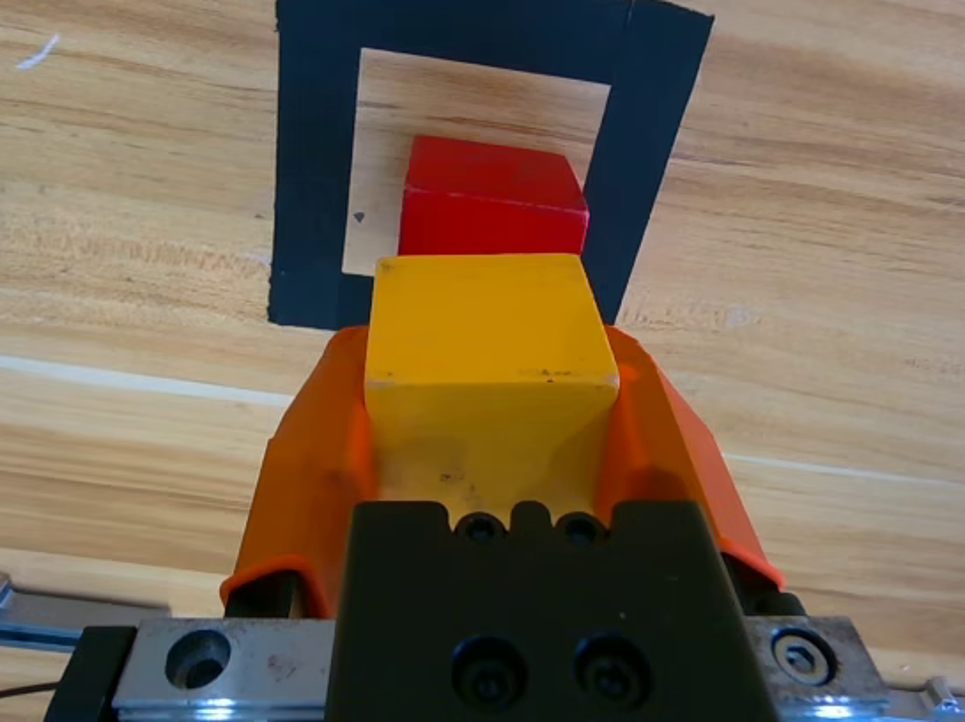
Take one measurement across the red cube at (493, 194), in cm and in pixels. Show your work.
True span ≈ 4.0 cm
Opposite edges: (404, 194), (583, 194)
Span in the image = 583 − 404 = 179 px
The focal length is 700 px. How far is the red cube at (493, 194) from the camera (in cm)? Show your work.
Distance from the camera = focal length × true span ÷ span in the image = 700 × 4.0 ÷ 179 = 15.6 cm
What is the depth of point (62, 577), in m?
0.270
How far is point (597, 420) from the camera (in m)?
0.120
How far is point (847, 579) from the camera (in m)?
0.264
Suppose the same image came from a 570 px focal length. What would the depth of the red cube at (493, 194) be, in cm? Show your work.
Distance from the camera = focal length × true span ÷ span in the image = 570 × 4.0 ÷ 179 = 12.7 cm
